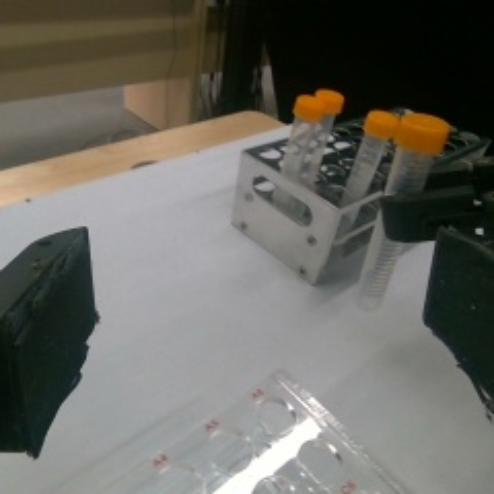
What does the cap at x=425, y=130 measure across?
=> 20mm
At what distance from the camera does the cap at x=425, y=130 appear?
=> 194mm
